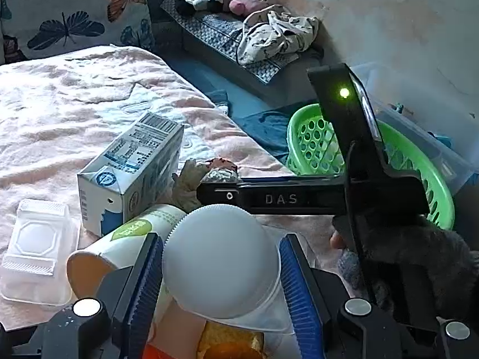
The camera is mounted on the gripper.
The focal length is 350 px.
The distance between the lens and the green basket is 542 mm.
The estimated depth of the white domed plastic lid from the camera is 107 mm.
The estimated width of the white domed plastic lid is 38 mm.
